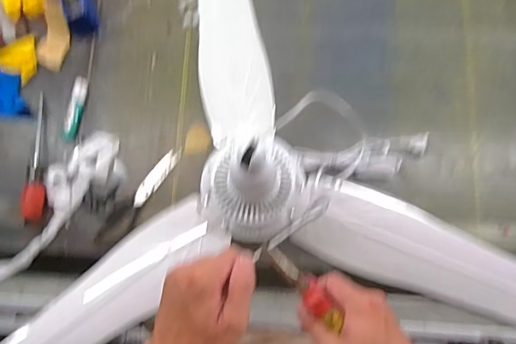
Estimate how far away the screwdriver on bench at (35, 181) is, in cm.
74.6
